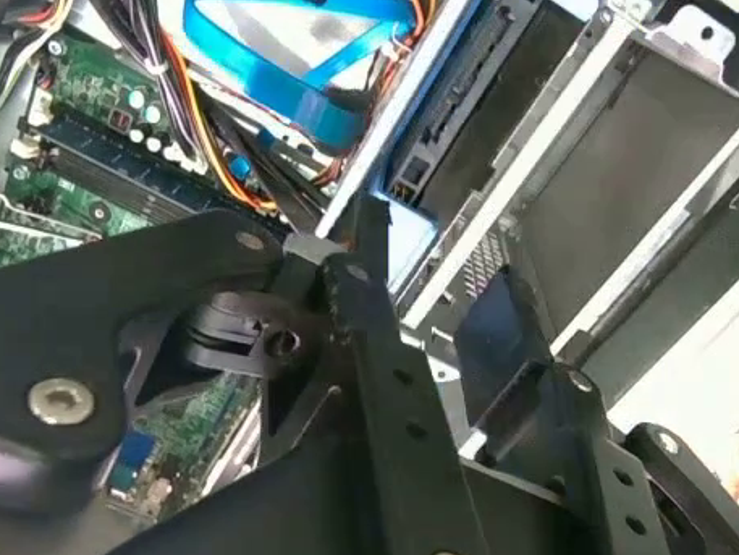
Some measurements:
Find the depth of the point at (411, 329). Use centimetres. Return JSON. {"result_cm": 21.0}
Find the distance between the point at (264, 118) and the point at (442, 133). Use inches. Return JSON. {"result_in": 4.7}
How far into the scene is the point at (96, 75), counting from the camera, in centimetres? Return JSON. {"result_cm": 31.7}
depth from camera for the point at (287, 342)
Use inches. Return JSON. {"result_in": 4.4}
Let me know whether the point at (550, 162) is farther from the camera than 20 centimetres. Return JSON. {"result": true}
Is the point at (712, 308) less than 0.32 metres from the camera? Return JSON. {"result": true}
